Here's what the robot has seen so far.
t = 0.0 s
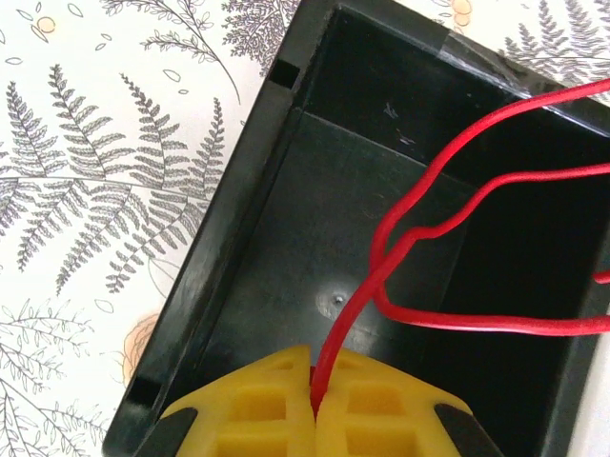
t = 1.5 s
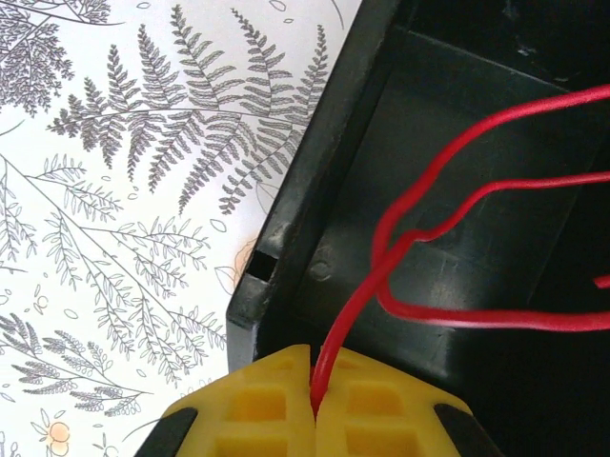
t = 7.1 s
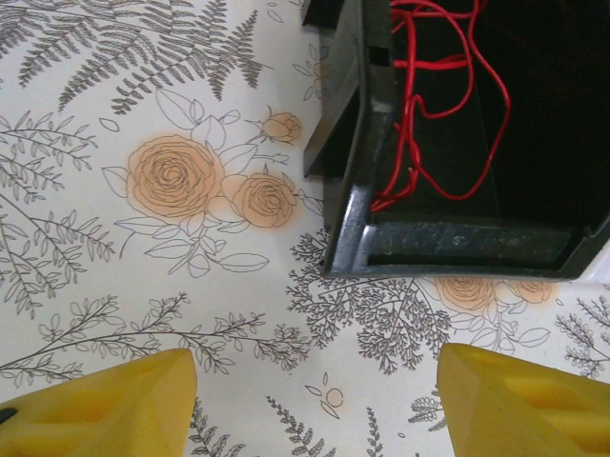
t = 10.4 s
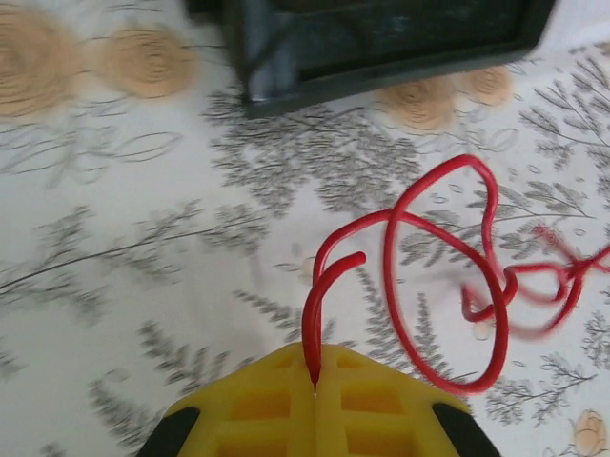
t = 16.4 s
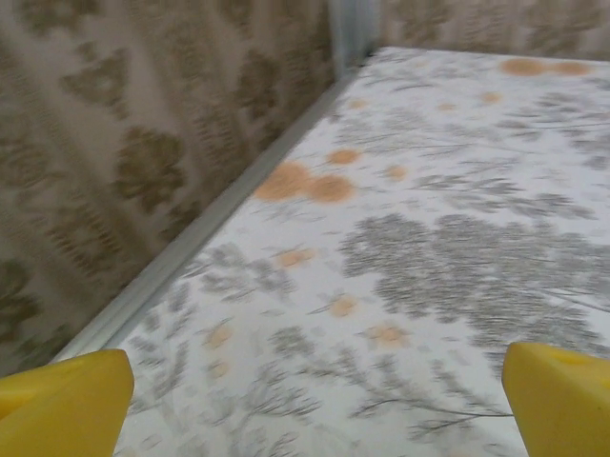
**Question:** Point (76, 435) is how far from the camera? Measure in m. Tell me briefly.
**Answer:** The depth of point (76, 435) is 0.075 m.

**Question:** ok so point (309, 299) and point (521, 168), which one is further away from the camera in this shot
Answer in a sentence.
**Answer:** As for point (309, 299) and point (521, 168), the farther away is point (521, 168).

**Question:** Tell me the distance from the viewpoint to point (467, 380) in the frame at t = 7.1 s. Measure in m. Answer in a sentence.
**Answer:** The range from the camera to point (467, 380) in the frame at t = 7.1 s is 0.075 m.

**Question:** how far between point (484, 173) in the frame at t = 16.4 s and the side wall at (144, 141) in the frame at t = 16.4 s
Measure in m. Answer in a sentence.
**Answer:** The 3D distance between point (484, 173) in the frame at t = 16.4 s and the side wall at (144, 141) in the frame at t = 16.4 s comes to 0.248 m.

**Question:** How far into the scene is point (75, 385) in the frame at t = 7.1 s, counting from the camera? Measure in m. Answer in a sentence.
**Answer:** Along the camera's viewing axis, point (75, 385) in the frame at t = 7.1 s is 0.073 m out.

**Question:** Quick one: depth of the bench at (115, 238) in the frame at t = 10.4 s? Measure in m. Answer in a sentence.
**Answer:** Measured from the camera, the bench at (115, 238) in the frame at t = 10.4 s is 0.112 m away.

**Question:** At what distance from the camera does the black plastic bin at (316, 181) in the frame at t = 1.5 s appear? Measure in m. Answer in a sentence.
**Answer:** The distance between the lens and the black plastic bin at (316, 181) in the frame at t = 1.5 s is 0.097 m.

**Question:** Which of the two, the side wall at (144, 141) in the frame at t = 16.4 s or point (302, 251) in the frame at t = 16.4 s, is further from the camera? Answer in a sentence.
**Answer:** Of the side wall at (144, 141) in the frame at t = 16.4 s and point (302, 251) in the frame at t = 16.4 s, the one sitting further away is the side wall at (144, 141) in the frame at t = 16.4 s.

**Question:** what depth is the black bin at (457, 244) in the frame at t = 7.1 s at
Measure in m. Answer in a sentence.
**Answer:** From the look of it, the black bin at (457, 244) in the frame at t = 7.1 s is 0.144 m from the camera.

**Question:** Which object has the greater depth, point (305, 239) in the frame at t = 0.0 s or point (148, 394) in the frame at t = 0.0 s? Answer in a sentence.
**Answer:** When point (305, 239) in the frame at t = 0.0 s and point (148, 394) in the frame at t = 0.0 s are compared by camera distance, the farther is point (305, 239) in the frame at t = 0.0 s.

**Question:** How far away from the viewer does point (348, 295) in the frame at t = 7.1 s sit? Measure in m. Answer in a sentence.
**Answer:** The depth of point (348, 295) in the frame at t = 7.1 s is 0.168 m.

